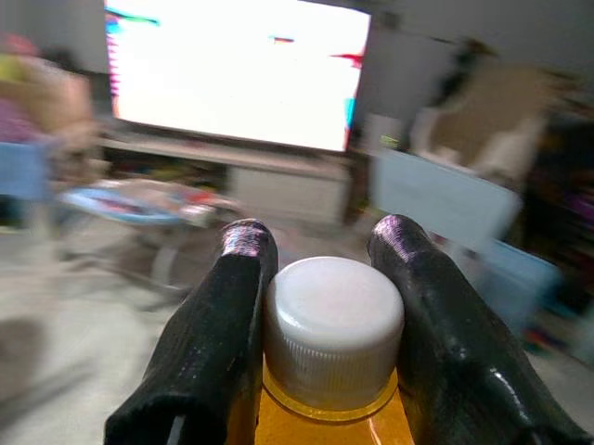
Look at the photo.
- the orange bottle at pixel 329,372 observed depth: 2.6in
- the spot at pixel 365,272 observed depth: 3.1in
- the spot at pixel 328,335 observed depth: 2.5in
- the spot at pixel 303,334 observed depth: 2.6in
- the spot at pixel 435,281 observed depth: 2.7in
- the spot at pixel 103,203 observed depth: 48.2in
